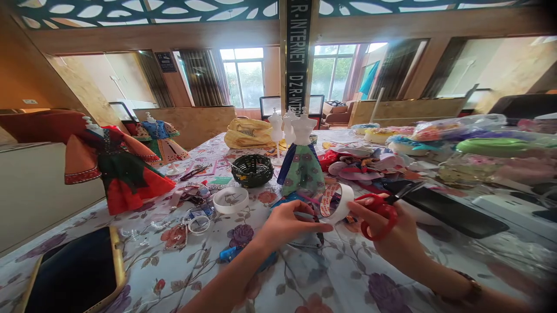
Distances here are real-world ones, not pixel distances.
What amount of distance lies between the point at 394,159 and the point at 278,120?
40.5cm

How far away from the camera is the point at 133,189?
0.321m

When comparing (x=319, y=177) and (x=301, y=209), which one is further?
(x=319, y=177)

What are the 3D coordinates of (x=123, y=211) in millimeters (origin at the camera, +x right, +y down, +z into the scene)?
(-344, 160, 320)

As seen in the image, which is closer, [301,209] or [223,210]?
[301,209]

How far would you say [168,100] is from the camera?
2.399 m

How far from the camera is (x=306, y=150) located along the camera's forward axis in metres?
0.321

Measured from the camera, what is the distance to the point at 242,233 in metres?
0.260

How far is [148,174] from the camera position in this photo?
1.131ft

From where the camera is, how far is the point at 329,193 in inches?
11.05

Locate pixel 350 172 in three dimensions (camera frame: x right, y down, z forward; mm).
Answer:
(227, 54, 405)

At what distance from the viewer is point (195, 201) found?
349 mm

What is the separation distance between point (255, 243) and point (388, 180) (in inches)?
16.60

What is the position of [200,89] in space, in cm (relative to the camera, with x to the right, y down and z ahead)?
(-124.7, -158.4, 237.5)

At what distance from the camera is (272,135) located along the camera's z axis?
1.560ft

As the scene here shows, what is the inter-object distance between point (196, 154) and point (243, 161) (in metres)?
0.398

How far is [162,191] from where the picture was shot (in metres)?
0.385

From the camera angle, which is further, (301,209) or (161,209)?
(161,209)

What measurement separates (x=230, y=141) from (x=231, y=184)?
41.5cm

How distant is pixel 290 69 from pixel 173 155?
8709 mm

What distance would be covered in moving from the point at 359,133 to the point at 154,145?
115.4cm
